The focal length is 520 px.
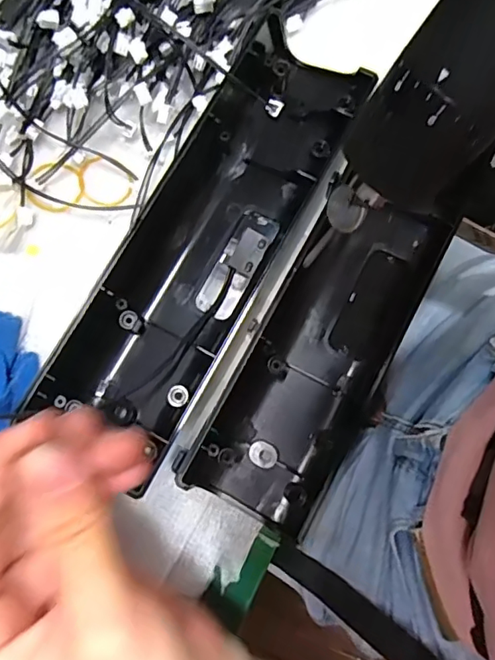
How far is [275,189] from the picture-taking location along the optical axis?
0.283 meters

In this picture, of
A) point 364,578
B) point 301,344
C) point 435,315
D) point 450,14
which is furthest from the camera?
point 435,315

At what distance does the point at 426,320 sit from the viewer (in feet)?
1.658

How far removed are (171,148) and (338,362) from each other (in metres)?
0.150

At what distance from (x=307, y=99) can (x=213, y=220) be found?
8.8cm

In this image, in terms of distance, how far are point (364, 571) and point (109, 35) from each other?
0.440 metres

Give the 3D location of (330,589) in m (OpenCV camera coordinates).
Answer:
(0.069, 0.215, 0.445)

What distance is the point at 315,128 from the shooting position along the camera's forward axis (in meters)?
0.283

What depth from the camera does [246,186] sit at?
285 mm

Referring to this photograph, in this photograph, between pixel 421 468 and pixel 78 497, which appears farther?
pixel 421 468

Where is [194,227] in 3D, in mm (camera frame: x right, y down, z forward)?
(-29, -57, 286)

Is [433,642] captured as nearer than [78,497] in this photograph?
No

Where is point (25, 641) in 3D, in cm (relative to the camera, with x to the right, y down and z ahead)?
(-6.3, 8.8, 14.8)

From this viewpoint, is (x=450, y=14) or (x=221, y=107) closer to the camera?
(x=450, y=14)

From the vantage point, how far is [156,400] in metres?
0.262

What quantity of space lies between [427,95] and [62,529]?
5.97 inches

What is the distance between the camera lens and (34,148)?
0.286 metres

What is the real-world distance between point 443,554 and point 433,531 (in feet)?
0.052

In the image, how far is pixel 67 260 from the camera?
0.286 metres

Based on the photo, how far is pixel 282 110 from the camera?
29.1 centimetres

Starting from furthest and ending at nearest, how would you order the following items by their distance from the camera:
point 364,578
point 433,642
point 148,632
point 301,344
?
point 364,578 > point 433,642 > point 301,344 > point 148,632

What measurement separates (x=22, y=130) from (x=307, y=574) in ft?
1.330

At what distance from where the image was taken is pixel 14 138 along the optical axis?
281 mm
